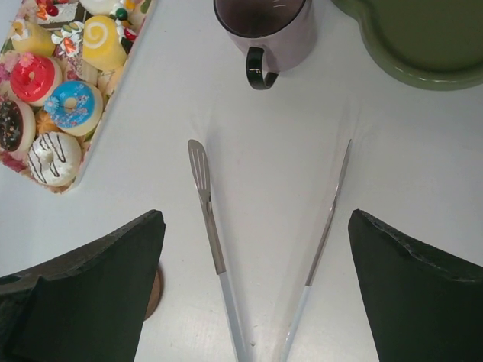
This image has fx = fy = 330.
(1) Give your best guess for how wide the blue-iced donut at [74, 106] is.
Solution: 6.5 centimetres wide.
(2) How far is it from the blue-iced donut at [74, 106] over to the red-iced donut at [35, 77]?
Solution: 7.3 centimetres or so.
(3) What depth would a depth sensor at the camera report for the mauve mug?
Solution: It's 34.9 centimetres away.
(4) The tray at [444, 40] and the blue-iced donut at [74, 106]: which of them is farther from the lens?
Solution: The blue-iced donut sits farther back.
